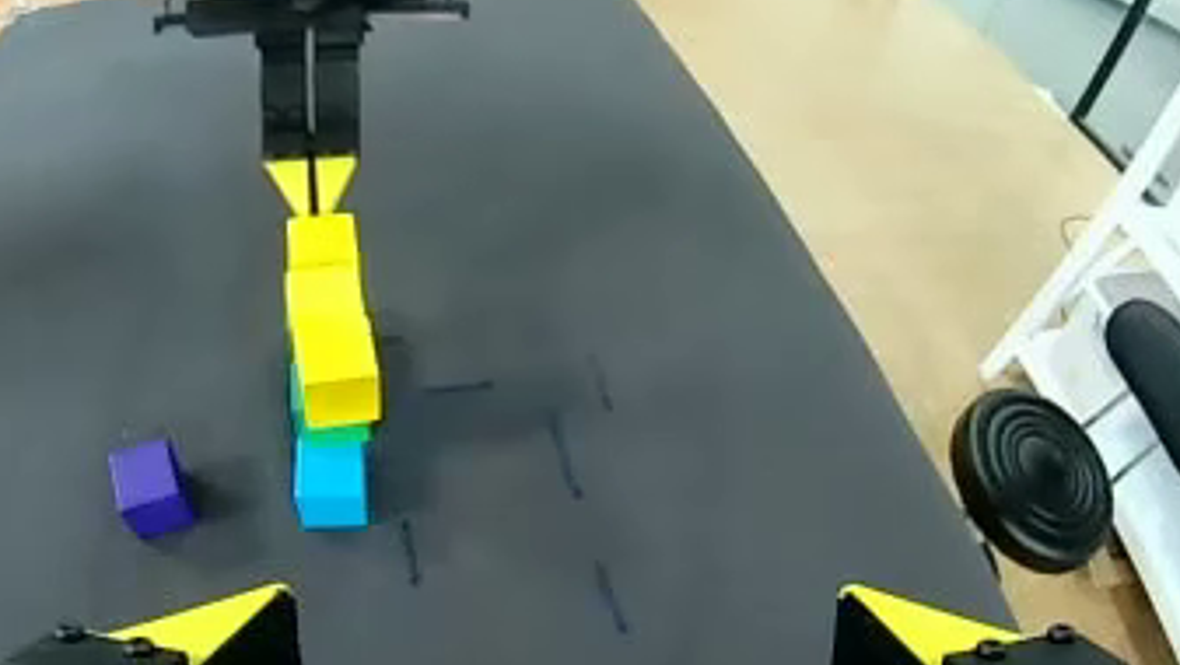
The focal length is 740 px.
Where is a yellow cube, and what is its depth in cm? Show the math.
Location: (334, 344)
Edges: (330, 312), (346, 426)
Apparent size = √((346 − 330)² + (426 − 312)²) = 115 px
Real size ≈ 4.5 cm
Distance from the camera = focal length × real size ÷ apparent size = 740 × 4.5 ÷ 115 = 29.0 cm
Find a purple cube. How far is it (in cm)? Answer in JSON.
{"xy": [145, 477], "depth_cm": 27.6}
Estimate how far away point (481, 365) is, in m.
0.391
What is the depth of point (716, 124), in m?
0.600
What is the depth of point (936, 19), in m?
3.229
